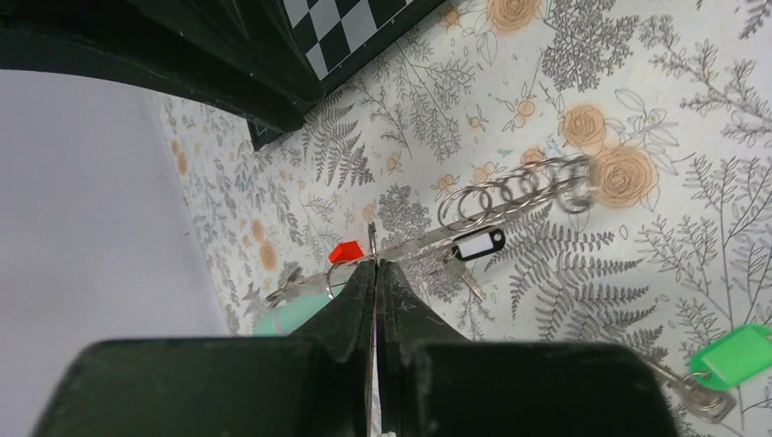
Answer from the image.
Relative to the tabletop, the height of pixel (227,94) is 20.4 cm.
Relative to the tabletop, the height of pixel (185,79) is 22.0 cm.
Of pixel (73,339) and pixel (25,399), pixel (73,339) is lower.
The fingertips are 18.1 cm off the tabletop.
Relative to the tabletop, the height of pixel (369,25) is 2.1 cm.
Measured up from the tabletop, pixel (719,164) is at 0.0 cm.
